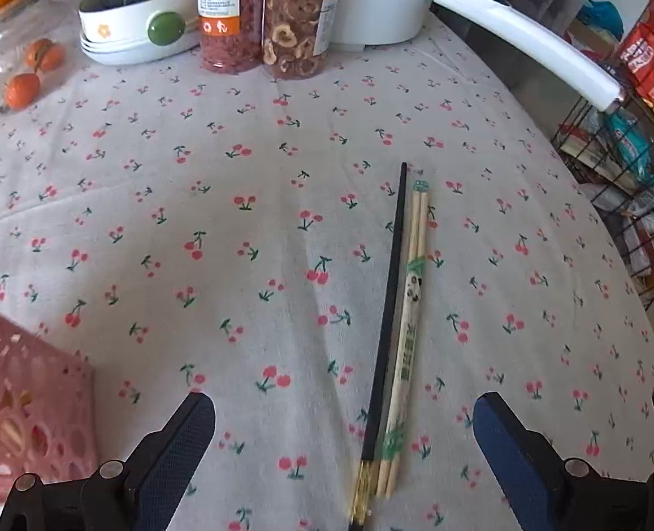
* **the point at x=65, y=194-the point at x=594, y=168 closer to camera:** The point at x=65, y=194
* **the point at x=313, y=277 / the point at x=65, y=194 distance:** 195 mm
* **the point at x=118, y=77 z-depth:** 260 mm
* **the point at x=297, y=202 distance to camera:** 218 mm
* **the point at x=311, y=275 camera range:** 196 mm
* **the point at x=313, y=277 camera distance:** 196 mm
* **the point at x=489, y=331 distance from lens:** 193 mm
